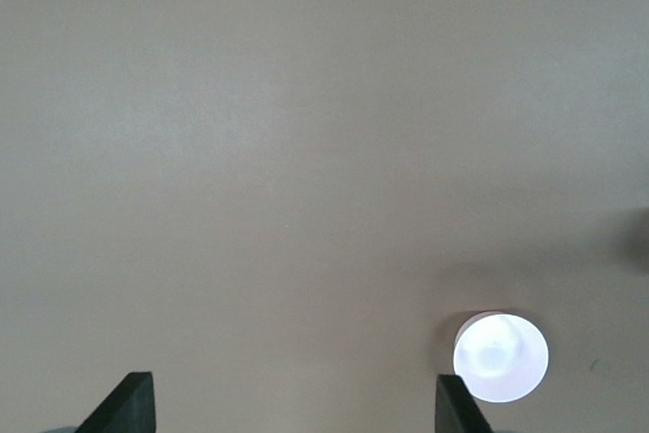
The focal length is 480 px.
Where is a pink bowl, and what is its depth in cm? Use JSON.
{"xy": [501, 357], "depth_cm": 63.6}
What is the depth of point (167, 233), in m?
0.64
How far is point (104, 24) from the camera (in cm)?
59.9
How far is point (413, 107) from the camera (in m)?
0.60
